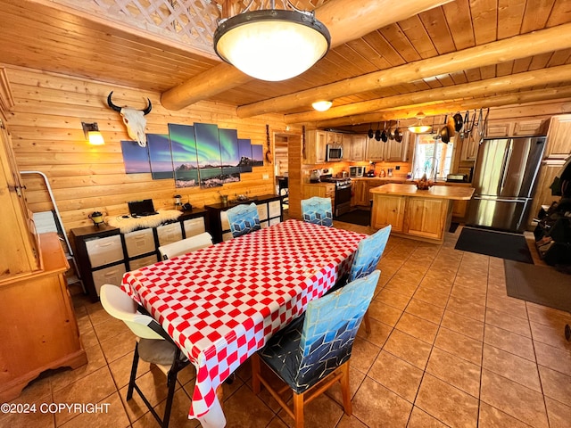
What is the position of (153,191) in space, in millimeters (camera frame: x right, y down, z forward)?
(-1906, -330, 3299)

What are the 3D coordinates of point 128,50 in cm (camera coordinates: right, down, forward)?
(-136, -142, 197)

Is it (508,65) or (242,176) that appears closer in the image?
(508,65)

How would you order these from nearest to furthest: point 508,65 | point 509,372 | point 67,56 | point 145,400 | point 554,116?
point 145,400, point 509,372, point 67,56, point 508,65, point 554,116

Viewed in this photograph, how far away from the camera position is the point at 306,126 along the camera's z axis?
558 cm

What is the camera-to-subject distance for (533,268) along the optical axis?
311 centimetres

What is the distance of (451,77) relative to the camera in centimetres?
289

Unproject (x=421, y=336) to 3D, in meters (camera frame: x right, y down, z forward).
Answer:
(1.21, 1.09, 2.02)

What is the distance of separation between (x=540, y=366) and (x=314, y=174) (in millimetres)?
4932

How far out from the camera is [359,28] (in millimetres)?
1450

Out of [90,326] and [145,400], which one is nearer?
[145,400]

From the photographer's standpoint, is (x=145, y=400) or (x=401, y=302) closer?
(x=145, y=400)

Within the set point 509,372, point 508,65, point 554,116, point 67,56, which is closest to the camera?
point 509,372

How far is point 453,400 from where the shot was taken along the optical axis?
149 centimetres

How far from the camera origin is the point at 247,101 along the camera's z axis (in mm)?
3805

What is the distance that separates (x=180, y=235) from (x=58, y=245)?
132 cm

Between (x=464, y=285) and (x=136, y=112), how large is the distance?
461 centimetres

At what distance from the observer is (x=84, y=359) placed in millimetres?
1792

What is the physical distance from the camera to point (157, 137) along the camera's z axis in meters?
3.21

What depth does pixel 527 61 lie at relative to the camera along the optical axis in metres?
2.45

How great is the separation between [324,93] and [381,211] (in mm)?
2531

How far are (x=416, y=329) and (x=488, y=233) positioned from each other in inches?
151

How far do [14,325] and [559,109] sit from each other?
7.76 meters
